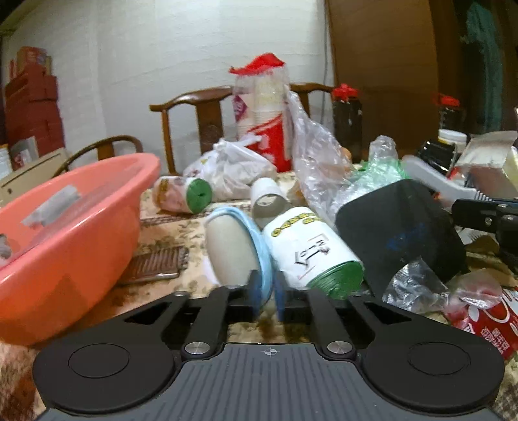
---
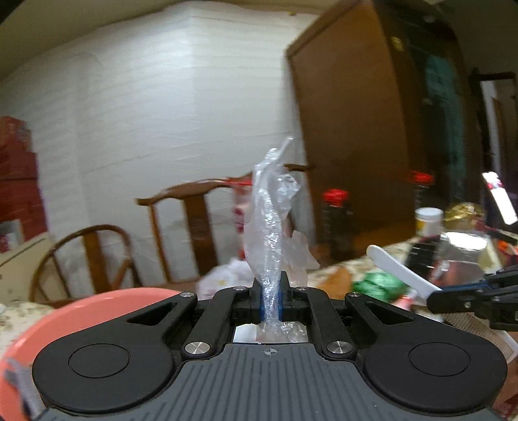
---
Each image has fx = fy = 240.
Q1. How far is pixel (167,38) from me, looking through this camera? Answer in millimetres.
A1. About 1032 millimeters

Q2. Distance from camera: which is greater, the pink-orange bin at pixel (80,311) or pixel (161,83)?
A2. Pixel (161,83)

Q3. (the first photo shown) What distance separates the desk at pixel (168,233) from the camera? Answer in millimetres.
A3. About 293 millimeters

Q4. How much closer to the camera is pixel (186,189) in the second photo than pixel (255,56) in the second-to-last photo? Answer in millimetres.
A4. 157 millimeters

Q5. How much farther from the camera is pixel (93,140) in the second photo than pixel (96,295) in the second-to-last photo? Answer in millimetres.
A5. 906 millimeters

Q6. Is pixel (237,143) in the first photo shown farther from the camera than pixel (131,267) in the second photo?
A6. No

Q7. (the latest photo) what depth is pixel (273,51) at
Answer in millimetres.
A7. About 1328 millimeters

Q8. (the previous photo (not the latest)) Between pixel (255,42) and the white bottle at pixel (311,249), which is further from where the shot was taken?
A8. Pixel (255,42)

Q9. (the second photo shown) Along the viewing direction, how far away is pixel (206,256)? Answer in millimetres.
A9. About 987 millimeters

